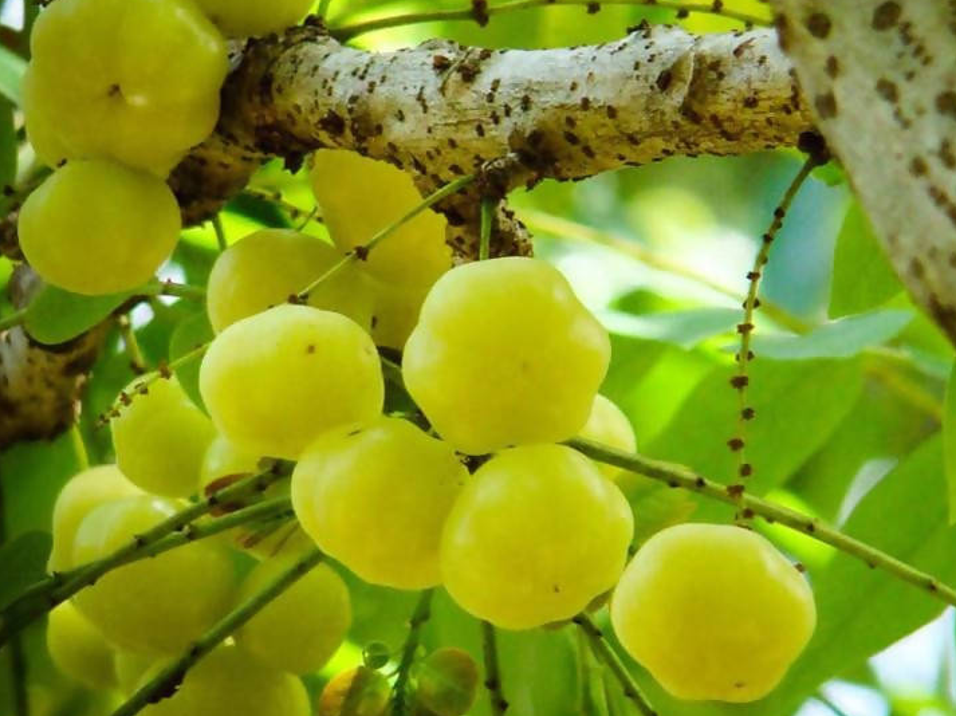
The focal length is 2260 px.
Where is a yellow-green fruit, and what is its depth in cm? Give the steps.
Position in the image: (712, 612)
Edge pixels: (618, 585), (809, 638)
Apparent size = sqrt((809 - 618)^2 + (638 - 585)^2) = 198 px
True size: about 2.1 cm
Depth = focal length * true size / apparent size = 2260 * 2.1 / 198 = 24.0 cm
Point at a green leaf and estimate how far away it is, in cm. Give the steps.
Position in the image: (775, 423)
Edge pixels: (652, 455), (861, 382)
Apparent size = sqrt((861 - 652)^2 + (455 - 382)^2) = 221 px
True size: about 3.1 cm
Depth = focal length * true size / apparent size = 2260 * 3.1 / 221 = 31.7 cm
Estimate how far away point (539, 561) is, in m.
0.221
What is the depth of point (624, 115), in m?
0.234
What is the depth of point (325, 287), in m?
0.261
